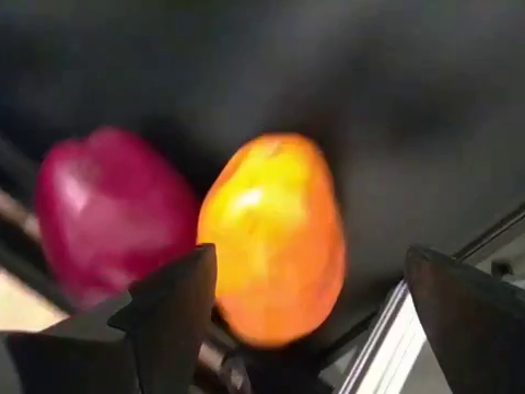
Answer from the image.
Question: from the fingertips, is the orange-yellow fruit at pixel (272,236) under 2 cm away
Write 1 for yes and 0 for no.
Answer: 0

